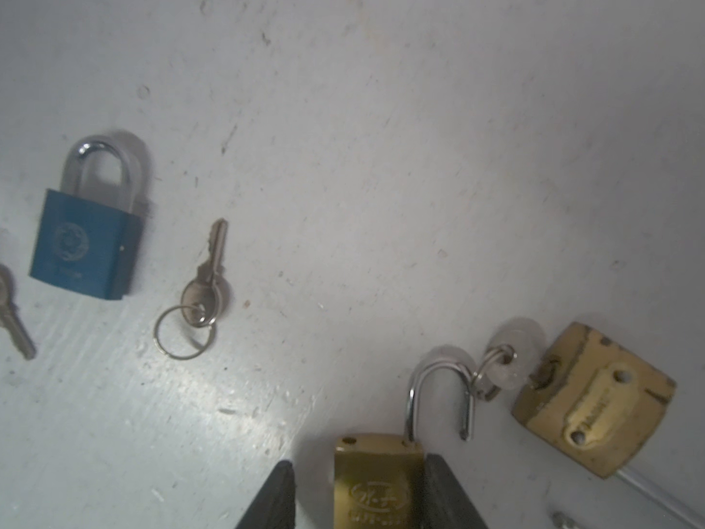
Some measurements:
distance gripper fingertips→the blue padlock near (86, 244)? A rough figure will do.
Answer: 10 centimetres
is the gripper right of the single key near (204, 279)
True or false?
Answer: true
Work out how far the small brass padlock near (377, 494) is from the camera's viewpoint. A rough figure will do.
Answer: 8 centimetres
Homework: in the wrist camera image, how far above or below the gripper axis is the older brass padlock near (593, 404)? A rough figure will do.
Answer: up: 3 centimetres
How far do you have to raise or lower the gripper, in its own frame, to point straight at the single key near (204, 279)? A rough figure will do.
Answer: up: 5 centimetres
